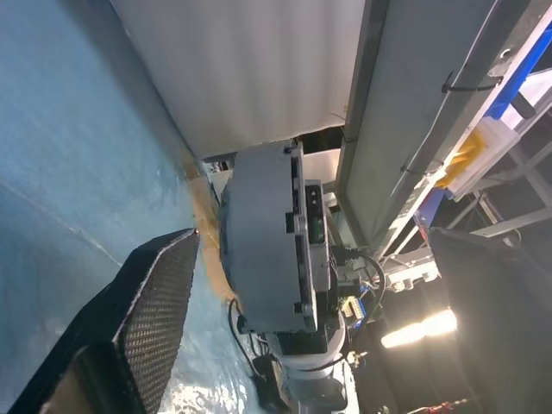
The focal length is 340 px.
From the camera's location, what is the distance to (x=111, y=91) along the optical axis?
1.348ft

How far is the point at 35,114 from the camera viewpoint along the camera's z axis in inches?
8.65

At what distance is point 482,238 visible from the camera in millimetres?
86

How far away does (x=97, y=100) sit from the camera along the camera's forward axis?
1.157 ft

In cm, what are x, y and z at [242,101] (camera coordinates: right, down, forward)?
(-7.5, -26.3, 80.7)

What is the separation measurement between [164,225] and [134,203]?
0.09m

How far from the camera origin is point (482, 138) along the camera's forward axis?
0.63m

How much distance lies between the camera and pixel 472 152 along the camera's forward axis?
650 mm

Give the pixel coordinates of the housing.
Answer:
(263,241)

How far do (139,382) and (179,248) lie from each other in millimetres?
35

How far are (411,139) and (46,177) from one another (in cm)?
49.1

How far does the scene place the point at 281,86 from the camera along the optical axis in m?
0.79

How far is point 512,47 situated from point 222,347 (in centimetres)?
52.8

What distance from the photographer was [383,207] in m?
0.76

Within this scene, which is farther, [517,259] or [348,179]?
[348,179]

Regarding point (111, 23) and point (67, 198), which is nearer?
point (67, 198)

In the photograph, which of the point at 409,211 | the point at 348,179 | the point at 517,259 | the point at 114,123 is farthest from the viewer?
the point at 348,179

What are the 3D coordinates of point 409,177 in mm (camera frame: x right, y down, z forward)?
(242, -61, 601)
